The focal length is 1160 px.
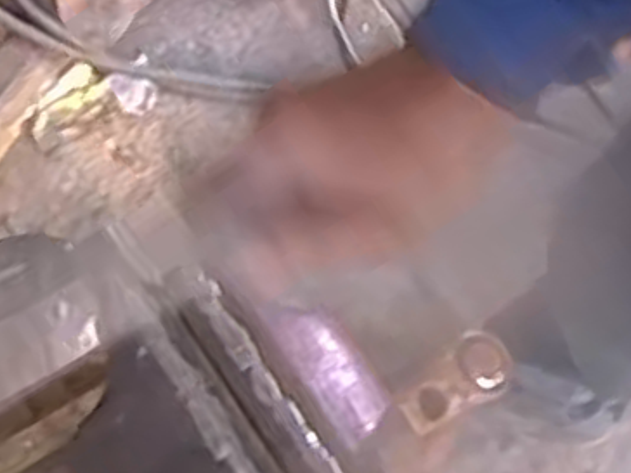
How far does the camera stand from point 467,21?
400 mm

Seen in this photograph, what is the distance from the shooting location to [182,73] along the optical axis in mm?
1318

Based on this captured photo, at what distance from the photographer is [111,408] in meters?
0.469

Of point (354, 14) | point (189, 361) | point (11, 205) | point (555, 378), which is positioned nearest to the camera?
point (189, 361)

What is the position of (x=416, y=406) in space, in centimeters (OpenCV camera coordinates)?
(4.9, 8.3, 57.5)

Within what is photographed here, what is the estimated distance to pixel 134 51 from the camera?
131.1 cm

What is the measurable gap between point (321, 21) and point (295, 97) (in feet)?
3.186

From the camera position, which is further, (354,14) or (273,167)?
(354,14)

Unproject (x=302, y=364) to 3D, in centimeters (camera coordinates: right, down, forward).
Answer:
(-0.6, 5.3, 48.3)

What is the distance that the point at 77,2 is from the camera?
4.112 ft

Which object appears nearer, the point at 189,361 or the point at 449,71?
the point at 449,71

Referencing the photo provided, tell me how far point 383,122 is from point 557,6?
6.8 cm

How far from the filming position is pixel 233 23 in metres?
1.350

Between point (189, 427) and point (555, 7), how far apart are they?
0.211 meters

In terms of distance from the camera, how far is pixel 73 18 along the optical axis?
1.266 meters

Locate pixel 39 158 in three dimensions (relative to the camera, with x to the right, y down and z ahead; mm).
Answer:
(-302, -85, 1251)

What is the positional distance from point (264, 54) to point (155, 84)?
5.23 inches

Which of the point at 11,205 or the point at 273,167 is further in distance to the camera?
the point at 11,205

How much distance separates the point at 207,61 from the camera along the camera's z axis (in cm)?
133.0

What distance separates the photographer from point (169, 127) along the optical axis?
4.249 feet

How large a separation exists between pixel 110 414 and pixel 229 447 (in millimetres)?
53

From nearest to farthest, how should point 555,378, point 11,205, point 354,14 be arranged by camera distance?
point 555,378, point 11,205, point 354,14

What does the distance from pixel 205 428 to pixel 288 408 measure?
0.112 feet
